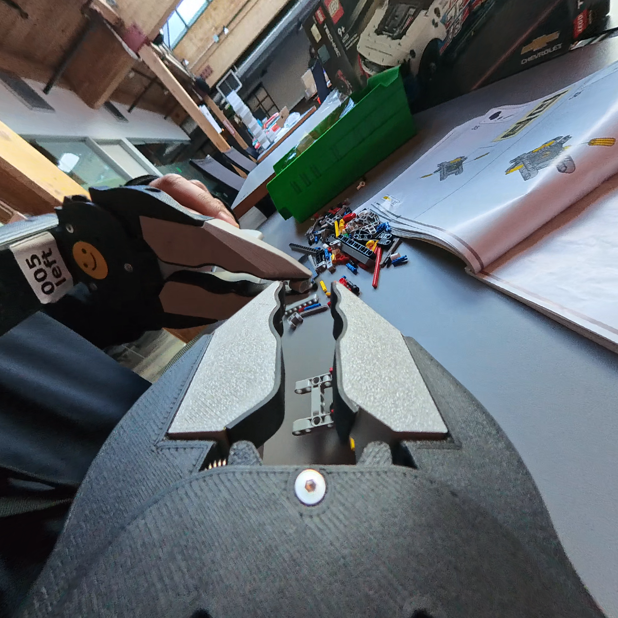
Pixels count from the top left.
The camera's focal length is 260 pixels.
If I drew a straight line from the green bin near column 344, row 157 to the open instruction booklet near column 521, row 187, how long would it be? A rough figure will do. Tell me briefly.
Close to 35 centimetres.
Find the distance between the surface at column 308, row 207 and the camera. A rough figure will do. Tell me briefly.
It's roughly 53 centimetres from the lens.
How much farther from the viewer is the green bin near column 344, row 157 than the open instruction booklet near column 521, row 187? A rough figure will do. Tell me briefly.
29 centimetres farther.
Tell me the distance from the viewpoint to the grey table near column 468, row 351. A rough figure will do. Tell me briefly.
Depth: 16 centimetres.
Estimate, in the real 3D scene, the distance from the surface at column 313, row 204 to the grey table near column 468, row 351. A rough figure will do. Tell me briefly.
Around 44 centimetres, point to point.
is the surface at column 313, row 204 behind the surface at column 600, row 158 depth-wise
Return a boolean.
true
